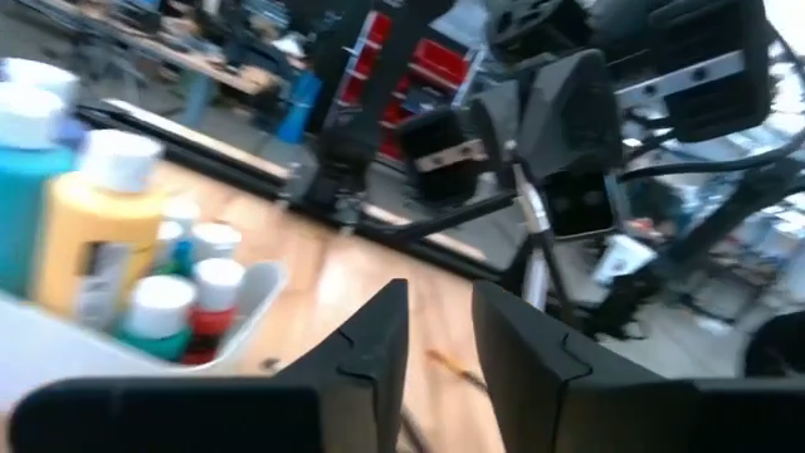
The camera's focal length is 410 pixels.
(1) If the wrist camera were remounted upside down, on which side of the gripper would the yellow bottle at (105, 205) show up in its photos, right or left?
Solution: right
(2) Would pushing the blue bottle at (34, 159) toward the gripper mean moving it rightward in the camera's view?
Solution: yes
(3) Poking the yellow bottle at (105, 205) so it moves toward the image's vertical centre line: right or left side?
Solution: left
